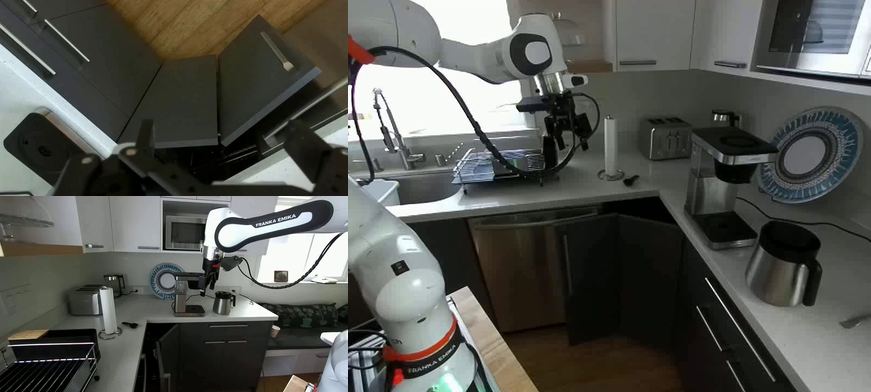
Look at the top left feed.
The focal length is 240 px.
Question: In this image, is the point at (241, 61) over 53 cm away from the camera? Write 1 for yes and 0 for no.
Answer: 1

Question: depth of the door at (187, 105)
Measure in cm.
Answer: 82.8 cm or so.

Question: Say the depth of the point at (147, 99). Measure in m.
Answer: Roughly 0.948 m from the viewpoint.

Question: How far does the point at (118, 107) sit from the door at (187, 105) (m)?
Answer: The distance is about 0.230 m.

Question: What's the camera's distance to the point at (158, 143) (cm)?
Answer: It's about 65.5 cm away.

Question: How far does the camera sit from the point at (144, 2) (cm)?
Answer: About 134.4 cm from the camera.

